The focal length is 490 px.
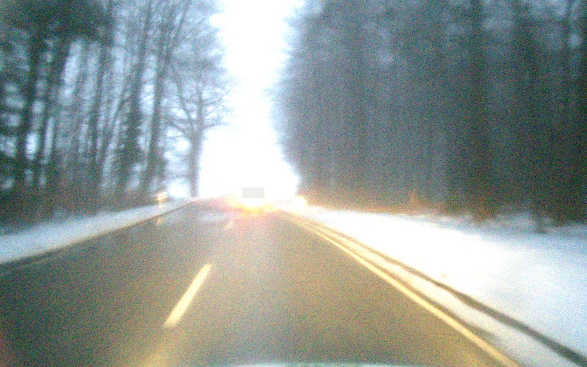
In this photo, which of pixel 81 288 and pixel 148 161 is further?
pixel 148 161

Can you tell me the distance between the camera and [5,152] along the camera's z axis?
1689 centimetres

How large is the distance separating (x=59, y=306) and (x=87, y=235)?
734 cm

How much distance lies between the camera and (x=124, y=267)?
29.9ft

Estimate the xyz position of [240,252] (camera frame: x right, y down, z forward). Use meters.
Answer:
(-1.35, 1.58, 11.40)

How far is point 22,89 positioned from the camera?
1816cm

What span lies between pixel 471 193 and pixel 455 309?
33.6 feet

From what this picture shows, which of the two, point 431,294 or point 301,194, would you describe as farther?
point 301,194

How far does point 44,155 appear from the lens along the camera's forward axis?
77.4 ft

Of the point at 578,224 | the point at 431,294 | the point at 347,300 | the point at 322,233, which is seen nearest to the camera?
the point at 347,300

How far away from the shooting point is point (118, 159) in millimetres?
37699

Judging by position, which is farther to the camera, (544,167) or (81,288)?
(544,167)

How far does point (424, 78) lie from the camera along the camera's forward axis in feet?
68.1

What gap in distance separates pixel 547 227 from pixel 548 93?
12.1 feet

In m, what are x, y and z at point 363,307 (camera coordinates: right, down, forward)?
(0.87, 1.60, 6.50)

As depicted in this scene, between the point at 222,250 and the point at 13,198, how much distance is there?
9.28 meters

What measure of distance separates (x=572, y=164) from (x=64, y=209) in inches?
873

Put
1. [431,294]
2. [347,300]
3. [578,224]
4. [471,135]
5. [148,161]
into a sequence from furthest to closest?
[148,161] → [471,135] → [578,224] → [431,294] → [347,300]

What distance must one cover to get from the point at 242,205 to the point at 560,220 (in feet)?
62.2

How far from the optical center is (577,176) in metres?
12.1

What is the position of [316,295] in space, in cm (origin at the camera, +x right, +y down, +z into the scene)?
(27, 158, 712)

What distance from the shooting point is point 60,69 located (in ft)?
60.8

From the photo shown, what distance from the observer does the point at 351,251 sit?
12.2 meters
